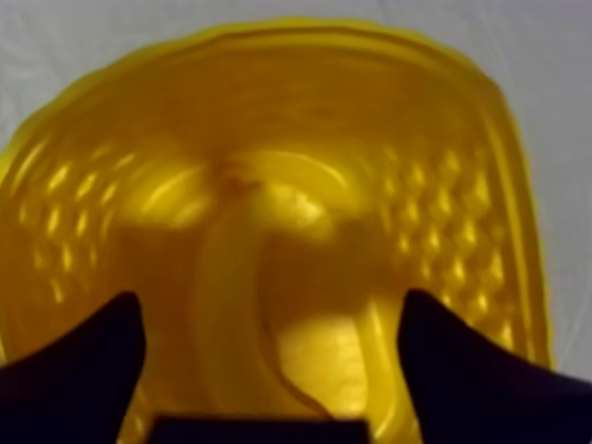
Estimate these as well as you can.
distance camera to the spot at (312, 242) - 23.0 centimeters.
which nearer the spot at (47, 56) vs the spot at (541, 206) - The spot at (47, 56).
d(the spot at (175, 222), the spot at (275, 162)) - 5.7 centimeters.
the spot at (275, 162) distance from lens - 22.3 centimeters.
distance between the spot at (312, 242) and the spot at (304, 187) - 2.8 centimeters.
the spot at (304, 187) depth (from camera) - 22.7 centimeters.
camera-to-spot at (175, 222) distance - 21.9 centimeters.
